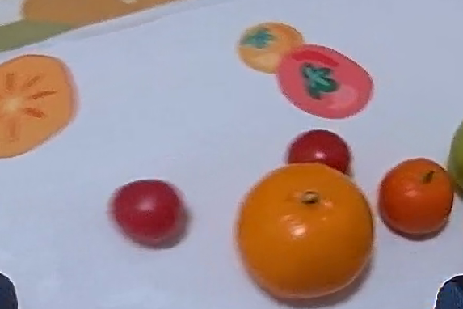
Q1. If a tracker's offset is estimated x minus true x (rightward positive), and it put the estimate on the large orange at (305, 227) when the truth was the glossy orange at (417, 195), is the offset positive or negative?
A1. negative

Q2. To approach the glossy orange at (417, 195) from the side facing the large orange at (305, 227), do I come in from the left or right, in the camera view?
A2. left

